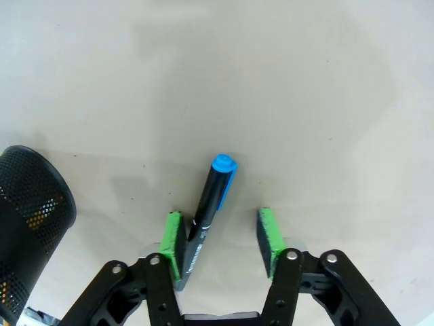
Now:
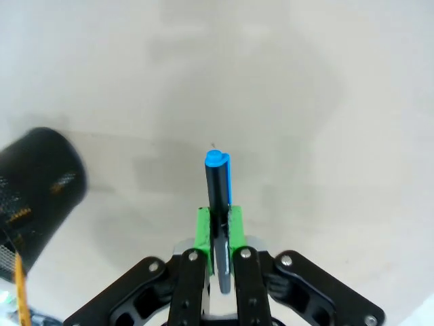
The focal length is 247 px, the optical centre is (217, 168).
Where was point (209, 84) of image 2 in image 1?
[215, 89]
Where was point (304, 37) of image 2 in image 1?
[346, 25]
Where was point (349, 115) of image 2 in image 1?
[395, 127]
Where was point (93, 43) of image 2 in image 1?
[61, 42]
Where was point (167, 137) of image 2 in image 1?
[164, 158]
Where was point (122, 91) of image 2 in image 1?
[101, 102]
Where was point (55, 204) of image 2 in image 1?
[38, 242]
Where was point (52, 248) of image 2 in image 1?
[51, 265]
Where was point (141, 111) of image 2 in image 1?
[127, 127]
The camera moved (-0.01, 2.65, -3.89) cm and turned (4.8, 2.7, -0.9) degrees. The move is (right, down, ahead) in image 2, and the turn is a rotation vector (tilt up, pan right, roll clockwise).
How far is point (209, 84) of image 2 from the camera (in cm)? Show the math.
Match in image 1: (215, 89)
Lens distortion: small
With the camera's turn undone = (215, 89) rotated by (-4.8, -2.7, 0.9) degrees = (205, 111)
Parallax in y = 111 − 84 = 27 px
Pixels from centre = 111 − 168 = -57 px
Depth = (focal length × move down − pixels from centre × move ahead) ÷ parallax = (247 × 2.65 − (-57) × (-3.89)) ÷ 27 = (654.55 − 221.73) ÷ 27 = 432.82 ÷ 27 = 16.0 cm
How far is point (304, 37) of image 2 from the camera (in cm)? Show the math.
Match in image 1: (346, 25)
Lens distortion: too large to triangulate
Depth ≈ 13.3 cm
